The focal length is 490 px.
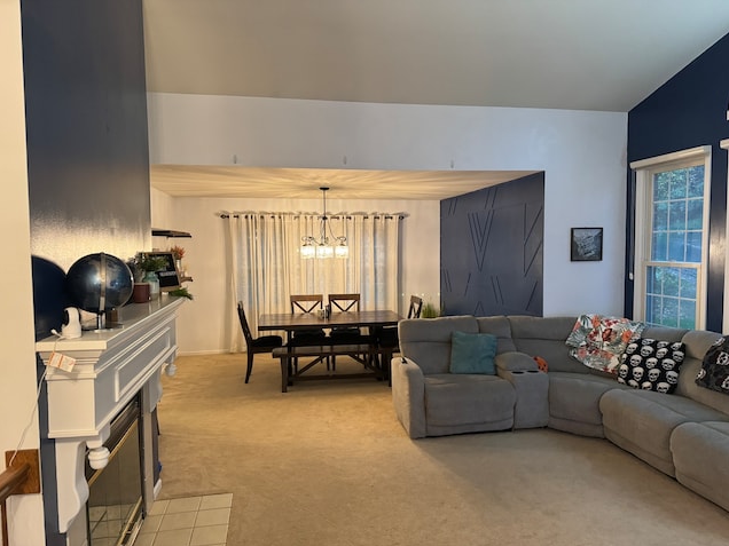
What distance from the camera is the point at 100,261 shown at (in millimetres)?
1752

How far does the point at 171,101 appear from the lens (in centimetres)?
401

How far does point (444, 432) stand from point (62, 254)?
3083 millimetres

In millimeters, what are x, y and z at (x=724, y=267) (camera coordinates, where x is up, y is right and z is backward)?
(43, 2722, -3716)

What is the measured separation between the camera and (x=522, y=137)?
15.1 ft

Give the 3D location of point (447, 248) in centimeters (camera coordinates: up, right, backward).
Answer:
(36, 124, -732)

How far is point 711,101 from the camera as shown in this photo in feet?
12.7

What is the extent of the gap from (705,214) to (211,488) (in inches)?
166

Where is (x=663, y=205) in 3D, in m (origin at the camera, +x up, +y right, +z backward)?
(0.62, 2.73, -4.51)

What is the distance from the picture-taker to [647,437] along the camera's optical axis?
3.33 metres

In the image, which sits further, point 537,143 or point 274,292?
point 274,292

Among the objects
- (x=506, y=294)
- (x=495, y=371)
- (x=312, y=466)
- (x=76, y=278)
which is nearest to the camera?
(x=76, y=278)

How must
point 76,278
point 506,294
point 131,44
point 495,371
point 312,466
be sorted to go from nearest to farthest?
1. point 76,278
2. point 131,44
3. point 312,466
4. point 495,371
5. point 506,294

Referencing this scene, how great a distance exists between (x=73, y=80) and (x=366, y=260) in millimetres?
5649

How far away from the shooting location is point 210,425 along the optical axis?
170 inches

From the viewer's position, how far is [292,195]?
258 inches

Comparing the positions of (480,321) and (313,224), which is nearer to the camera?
(480,321)

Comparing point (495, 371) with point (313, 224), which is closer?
point (495, 371)

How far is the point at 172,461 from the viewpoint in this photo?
142 inches

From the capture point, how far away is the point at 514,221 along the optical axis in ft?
17.4

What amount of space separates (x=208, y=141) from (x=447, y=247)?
13.7ft

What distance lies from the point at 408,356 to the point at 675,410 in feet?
6.69

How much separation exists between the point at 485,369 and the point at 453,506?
5.16 feet
